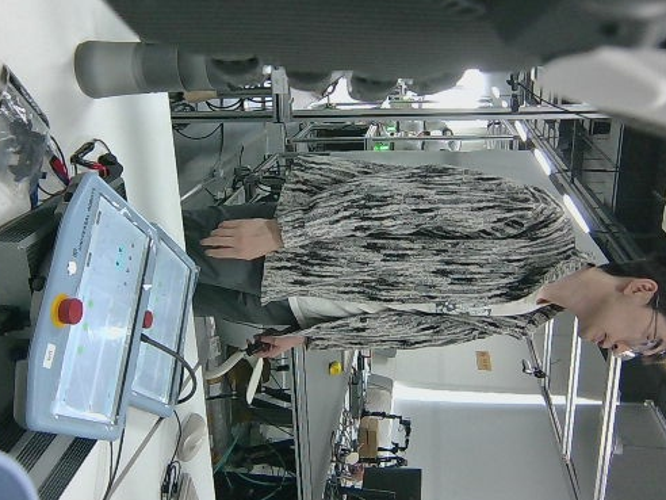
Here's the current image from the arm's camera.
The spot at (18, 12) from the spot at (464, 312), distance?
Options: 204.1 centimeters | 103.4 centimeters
103.4 centimeters
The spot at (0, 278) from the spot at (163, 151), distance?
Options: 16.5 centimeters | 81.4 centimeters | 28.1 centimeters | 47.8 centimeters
47.8 centimeters
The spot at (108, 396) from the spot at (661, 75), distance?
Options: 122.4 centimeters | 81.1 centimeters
81.1 centimeters
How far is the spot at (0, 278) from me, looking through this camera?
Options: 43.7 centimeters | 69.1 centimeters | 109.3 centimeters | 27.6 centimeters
69.1 centimeters
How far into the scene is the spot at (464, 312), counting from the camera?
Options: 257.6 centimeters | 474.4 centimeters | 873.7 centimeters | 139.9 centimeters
139.9 centimeters
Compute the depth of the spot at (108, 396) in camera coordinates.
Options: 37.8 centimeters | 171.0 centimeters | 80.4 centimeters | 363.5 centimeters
80.4 centimeters
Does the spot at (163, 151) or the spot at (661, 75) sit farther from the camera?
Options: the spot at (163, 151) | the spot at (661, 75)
the spot at (163, 151)
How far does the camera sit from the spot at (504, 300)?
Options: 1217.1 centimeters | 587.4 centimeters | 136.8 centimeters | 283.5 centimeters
136.8 centimeters
